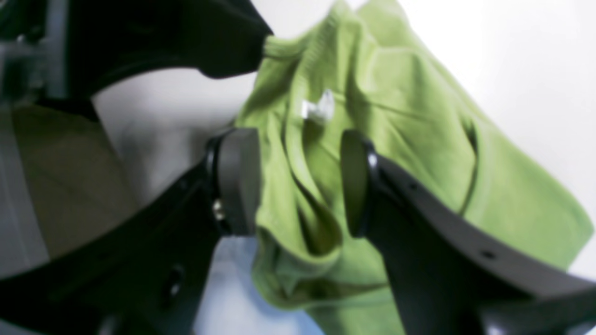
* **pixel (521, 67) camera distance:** 161 millimetres
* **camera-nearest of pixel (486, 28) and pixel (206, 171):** Pixel (206, 171)
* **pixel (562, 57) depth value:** 158 millimetres
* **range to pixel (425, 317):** 64 millimetres
